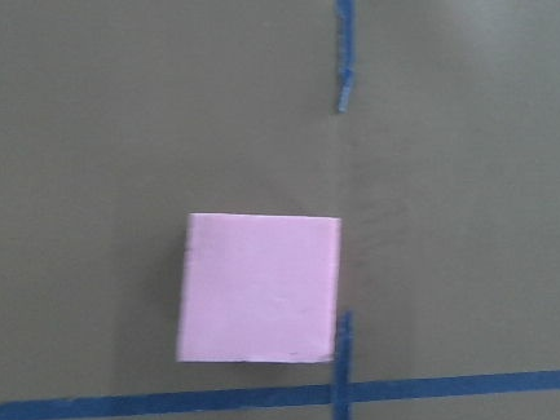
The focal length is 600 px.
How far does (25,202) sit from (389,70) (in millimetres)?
200

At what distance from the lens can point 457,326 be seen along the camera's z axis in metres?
0.320

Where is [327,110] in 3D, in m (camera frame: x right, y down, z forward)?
(0.026, -0.053, 0.319)

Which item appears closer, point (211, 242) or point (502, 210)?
point (211, 242)

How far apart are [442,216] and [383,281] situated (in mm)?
48

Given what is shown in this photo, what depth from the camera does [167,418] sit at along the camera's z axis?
0.305 metres

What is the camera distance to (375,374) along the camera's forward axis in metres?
0.315

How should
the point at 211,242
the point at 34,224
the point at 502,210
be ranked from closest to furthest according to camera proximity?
the point at 211,242 → the point at 34,224 → the point at 502,210

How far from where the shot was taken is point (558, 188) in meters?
0.328

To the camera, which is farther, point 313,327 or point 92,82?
point 92,82

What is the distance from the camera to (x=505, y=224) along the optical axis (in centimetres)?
32.5

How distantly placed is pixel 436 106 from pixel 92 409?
0.235m

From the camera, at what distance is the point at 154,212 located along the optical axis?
30.8 centimetres

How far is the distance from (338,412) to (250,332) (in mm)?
92

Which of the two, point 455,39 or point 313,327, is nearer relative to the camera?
point 313,327

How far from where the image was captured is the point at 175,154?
0.311 metres

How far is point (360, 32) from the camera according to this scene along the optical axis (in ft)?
1.057

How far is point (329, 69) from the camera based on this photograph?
1.049 ft

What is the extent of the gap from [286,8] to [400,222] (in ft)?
0.430

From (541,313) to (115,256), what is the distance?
0.227 m

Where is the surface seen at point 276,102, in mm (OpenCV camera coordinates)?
(-2, -57, 316)

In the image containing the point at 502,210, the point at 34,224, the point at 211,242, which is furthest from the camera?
the point at 502,210

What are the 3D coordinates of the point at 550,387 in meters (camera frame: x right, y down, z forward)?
(0.146, 0.096, 0.323)
